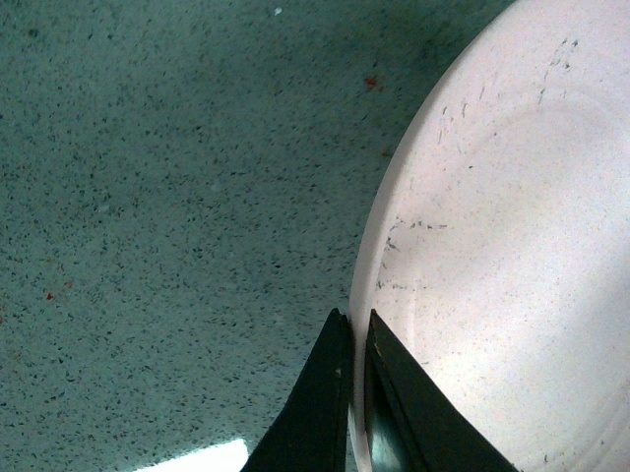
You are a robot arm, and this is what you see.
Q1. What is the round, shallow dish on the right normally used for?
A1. Serving or holding food.

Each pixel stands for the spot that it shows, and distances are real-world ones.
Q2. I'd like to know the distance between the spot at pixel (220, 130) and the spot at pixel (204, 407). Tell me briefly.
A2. That's roughly 15.7 cm.

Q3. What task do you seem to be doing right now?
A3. Gripping a plate by its rim.

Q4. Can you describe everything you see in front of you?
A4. A pale, pinkish-white plate with some dark marks on it fills the right side of the view, and the tips of a black gripper are at its rim. Behind it is a speckled, dark greenish surface with a few reddish spots. A bright white patch shows at the bottom edge.

